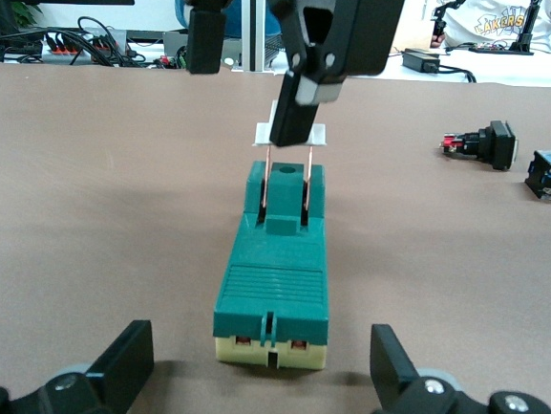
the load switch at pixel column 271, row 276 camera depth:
15.1 centimeters
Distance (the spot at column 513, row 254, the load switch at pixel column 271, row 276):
16.1 centimeters
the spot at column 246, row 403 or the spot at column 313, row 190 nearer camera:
the spot at column 246, row 403
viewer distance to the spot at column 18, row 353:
15.2 centimeters
